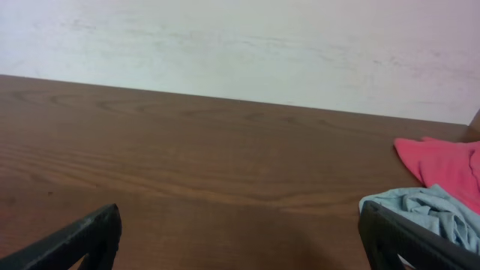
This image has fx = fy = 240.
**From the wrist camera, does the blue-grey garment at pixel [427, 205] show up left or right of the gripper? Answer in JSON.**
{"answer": "right"}

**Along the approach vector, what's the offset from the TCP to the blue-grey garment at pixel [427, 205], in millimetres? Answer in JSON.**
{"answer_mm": 162}

